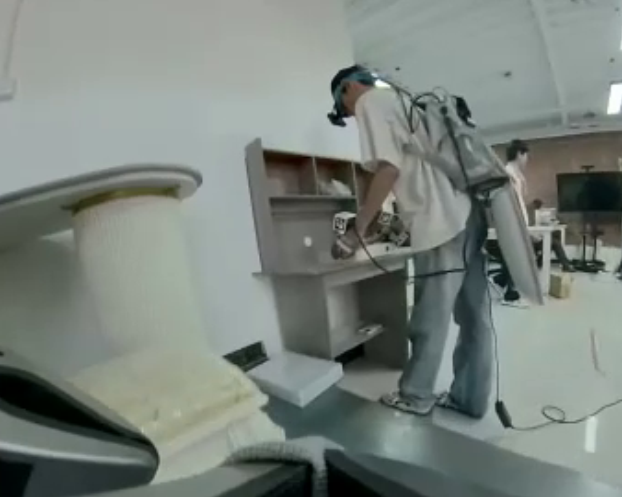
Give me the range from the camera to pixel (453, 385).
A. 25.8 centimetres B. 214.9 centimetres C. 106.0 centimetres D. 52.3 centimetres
C
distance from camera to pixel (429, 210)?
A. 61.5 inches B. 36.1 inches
B
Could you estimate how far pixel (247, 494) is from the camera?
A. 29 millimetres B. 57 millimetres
B
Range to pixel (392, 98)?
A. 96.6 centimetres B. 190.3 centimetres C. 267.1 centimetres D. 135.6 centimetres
A
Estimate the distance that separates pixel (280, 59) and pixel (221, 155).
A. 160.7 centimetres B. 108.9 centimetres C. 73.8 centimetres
C
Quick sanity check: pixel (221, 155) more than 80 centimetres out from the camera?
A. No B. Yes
B
